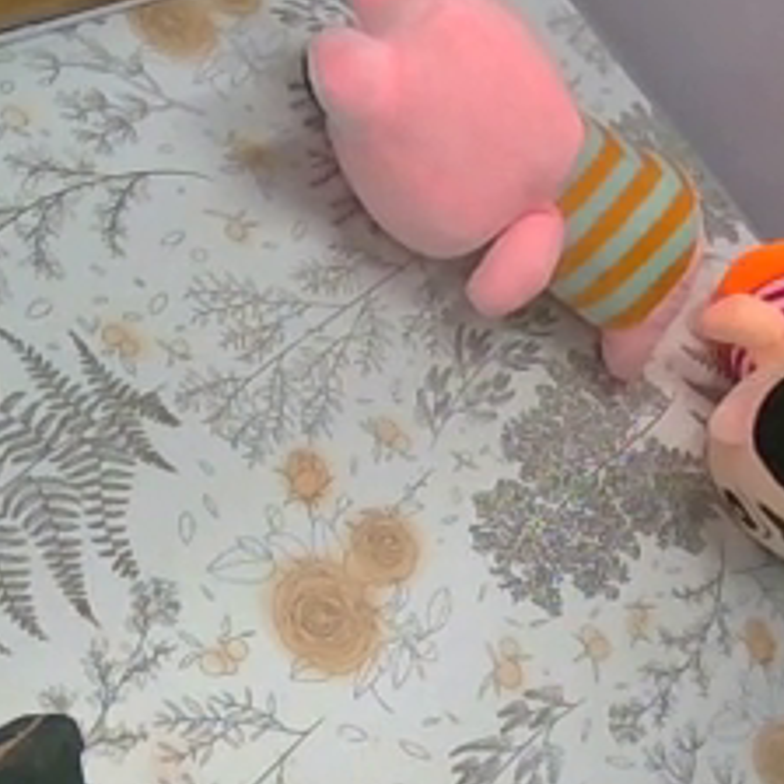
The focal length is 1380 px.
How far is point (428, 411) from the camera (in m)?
0.56
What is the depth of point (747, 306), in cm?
61.9
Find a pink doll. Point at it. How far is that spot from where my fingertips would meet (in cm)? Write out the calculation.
Where the fingertips would meet: at (481, 753), depth ≈ 14.9 cm
Pink doll: at (470, 152), depth ≈ 53.0 cm
Ahead = object depth - fingertip depth = 53.0 - 14.9 = 38.1 cm
Right of the fingertips ≈ -0.8 cm
Down from the fingertips ≈ -18.6 cm
Total distance = √(ahead² + right² + down²) = √(38.1² + (-0.8)² + (-18.6)²) = 42.4 cm
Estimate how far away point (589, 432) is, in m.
0.60
